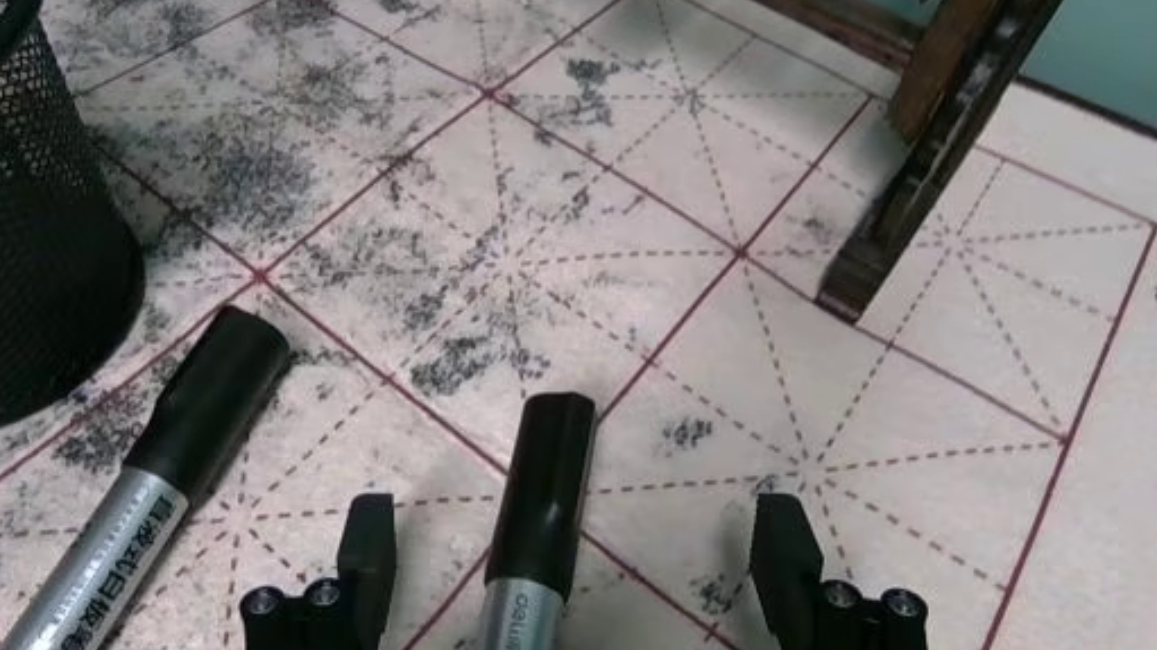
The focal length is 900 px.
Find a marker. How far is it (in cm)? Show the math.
Position in the image: (209, 404)
Edges: (75, 544), (139, 586)
Size in the image = √((139 − 75)² + (586 − 544)²) = 77 px
Actual size ≈ 1.6 cm
Depth = focal length × actual size ÷ size in the image = 900 × 1.6 ÷ 77 = 18.7 cm
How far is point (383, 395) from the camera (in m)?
0.23
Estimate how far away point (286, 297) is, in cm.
24.5
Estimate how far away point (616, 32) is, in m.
0.33
